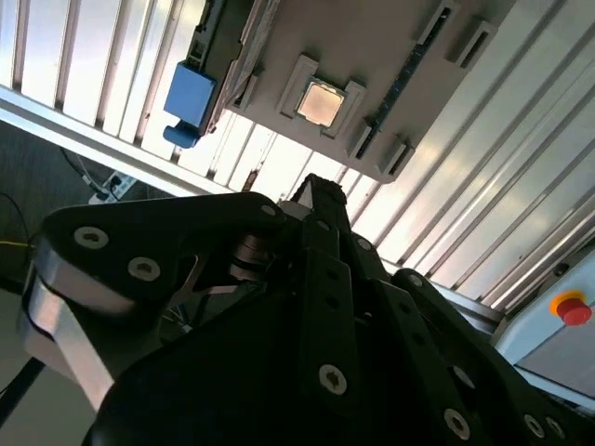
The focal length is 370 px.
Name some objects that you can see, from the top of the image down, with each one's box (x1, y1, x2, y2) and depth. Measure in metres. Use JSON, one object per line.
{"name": "gray fixture plate", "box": [232, 0, 514, 183], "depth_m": 0.310}
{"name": "red emergency stop button", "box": [550, 290, 592, 326], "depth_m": 0.388}

